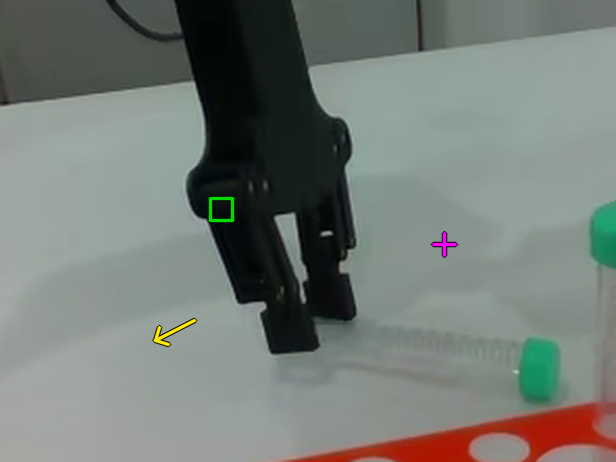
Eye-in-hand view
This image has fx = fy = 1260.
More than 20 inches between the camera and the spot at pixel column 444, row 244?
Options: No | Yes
Yes
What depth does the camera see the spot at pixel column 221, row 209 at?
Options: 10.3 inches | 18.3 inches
18.3 inches
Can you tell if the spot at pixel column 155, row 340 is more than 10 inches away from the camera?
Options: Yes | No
Yes
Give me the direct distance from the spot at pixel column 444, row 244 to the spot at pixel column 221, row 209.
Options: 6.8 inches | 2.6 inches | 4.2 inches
6.8 inches
